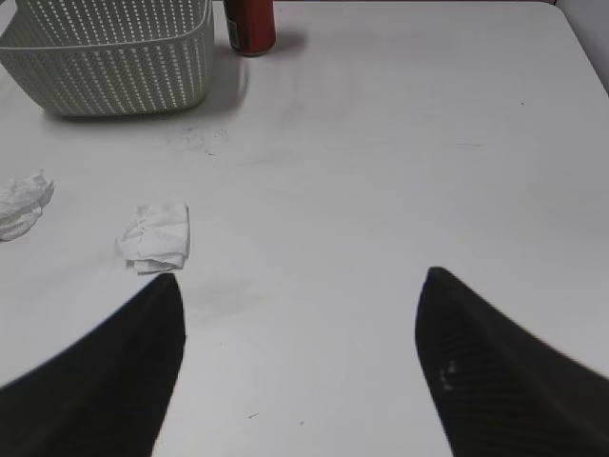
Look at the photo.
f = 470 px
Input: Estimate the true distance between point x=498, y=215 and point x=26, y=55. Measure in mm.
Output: 432 millimetres.
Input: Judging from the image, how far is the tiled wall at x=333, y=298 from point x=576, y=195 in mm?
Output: Not in view.
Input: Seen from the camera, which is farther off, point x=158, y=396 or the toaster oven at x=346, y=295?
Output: Not in frame.
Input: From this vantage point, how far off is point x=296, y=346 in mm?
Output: 324 millimetres.
